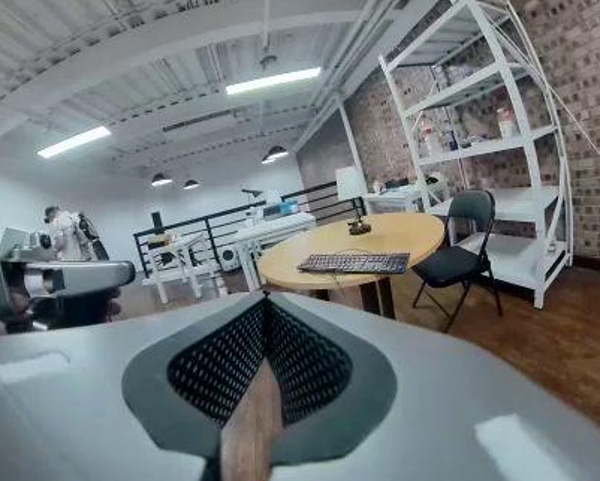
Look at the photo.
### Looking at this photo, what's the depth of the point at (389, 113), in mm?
Roughly 2718 mm.

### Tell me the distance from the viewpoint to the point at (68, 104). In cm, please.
Around 171.7 cm.

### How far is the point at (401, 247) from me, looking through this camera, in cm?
Looks like 95.0 cm.

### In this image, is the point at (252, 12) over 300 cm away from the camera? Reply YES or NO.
NO.

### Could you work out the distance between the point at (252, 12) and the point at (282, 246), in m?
Roughly 2.089 m in a straight line.

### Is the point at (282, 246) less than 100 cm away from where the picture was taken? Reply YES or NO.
NO.

